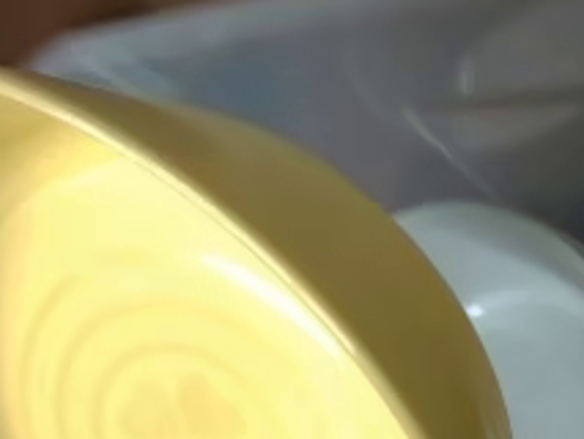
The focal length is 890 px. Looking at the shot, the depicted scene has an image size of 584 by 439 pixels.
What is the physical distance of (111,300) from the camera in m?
0.147

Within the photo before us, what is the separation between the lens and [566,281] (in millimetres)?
243

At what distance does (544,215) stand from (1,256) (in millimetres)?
178

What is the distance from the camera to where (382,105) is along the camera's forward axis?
0.342m

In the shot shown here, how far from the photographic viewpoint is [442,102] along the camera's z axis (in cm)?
32.2

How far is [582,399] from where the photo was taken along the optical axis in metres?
0.235

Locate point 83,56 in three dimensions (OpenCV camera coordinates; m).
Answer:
(-0.100, -0.081, 0.493)

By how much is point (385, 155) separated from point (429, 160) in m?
0.021

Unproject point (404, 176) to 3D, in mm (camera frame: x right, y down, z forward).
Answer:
(42, -15, 325)

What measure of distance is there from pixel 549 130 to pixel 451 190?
4.1cm

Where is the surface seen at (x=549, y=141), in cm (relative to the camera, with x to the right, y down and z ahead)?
(8.5, -2.6, 28.7)

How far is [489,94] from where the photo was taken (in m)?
0.308

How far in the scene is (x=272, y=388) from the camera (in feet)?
0.449

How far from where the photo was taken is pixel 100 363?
150 millimetres

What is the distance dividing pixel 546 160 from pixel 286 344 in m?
0.177

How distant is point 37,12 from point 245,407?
0.441 m

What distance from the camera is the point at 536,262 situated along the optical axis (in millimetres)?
249
